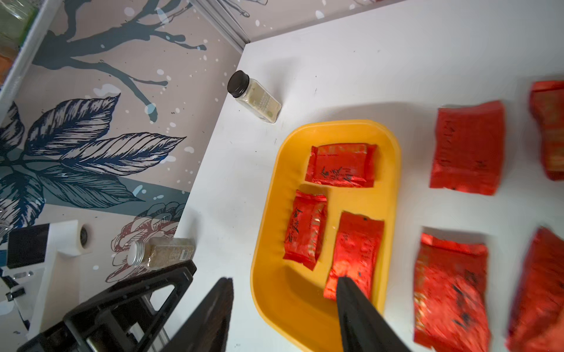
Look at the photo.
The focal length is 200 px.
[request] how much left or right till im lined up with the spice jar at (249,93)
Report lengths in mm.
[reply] left 60 mm
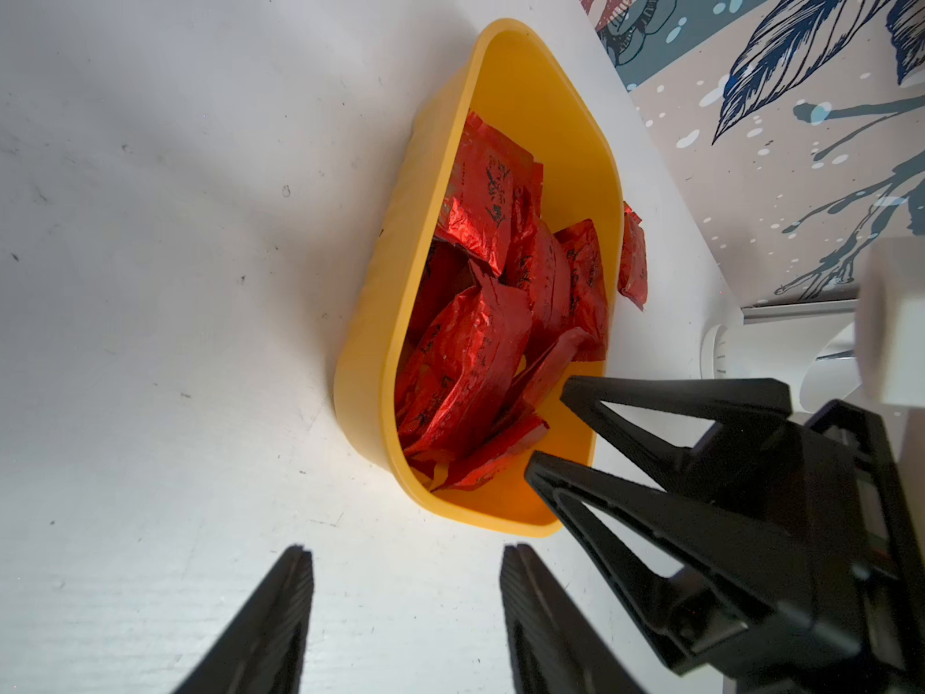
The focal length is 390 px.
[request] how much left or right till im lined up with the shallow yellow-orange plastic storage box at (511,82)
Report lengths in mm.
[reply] right 59 mm
